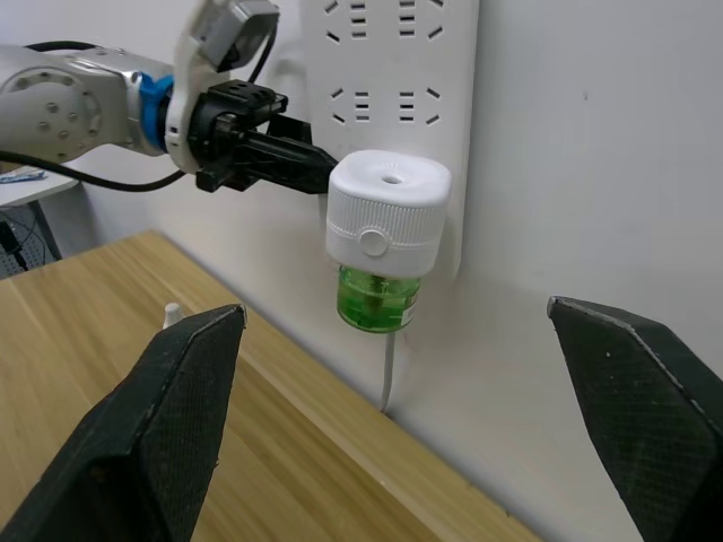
Depth comparison between the mosquito repellent heater at pixel (x=388, y=216) and the green liquid bottle at pixel (x=379, y=298): which is farther?
[1] the mosquito repellent heater
[2] the green liquid bottle
=> [2]
Let's figure out how wide the green liquid bottle at pixel (x=379, y=298) is.
[1] 0.009 m
[2] 0.019 m
[3] 0.004 m
[4] 0.041 m
=> [4]
